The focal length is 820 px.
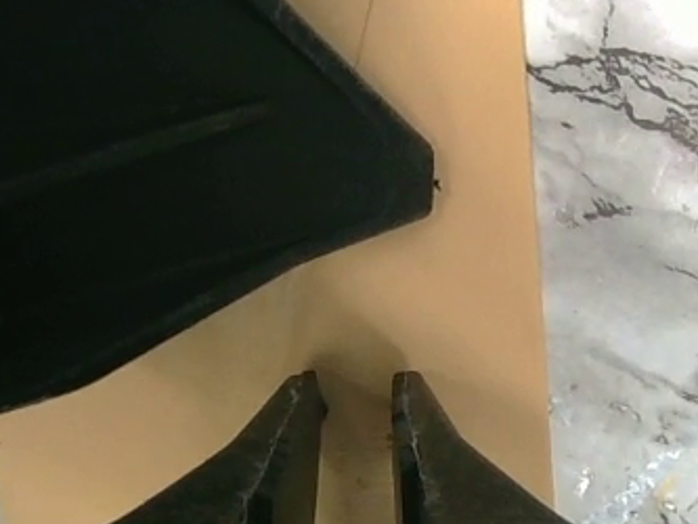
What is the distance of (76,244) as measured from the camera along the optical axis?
9.7cm

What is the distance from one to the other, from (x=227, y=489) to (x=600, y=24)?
9.5 centimetres

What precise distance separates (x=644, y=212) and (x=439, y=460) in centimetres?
6.5

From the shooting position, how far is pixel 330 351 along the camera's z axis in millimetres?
152

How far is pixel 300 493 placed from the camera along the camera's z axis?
13.7cm

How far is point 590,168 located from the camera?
14.0cm

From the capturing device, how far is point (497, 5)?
0.14m

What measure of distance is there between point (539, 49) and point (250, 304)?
0.223 feet

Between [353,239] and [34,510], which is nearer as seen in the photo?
[353,239]

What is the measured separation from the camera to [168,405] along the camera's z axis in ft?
0.52

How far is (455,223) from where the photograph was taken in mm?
144

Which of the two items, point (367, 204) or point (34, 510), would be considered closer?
point (367, 204)

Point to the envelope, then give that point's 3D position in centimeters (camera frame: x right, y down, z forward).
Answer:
[464, 91], at (2.0, -2.9, 13.9)

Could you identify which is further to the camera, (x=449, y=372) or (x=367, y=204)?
(x=449, y=372)

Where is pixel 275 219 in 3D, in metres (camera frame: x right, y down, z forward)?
(-0.010, -0.006, 0.117)

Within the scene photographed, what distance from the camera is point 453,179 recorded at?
0.467ft

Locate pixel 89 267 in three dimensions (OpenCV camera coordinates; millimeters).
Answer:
(-31, 1, 99)
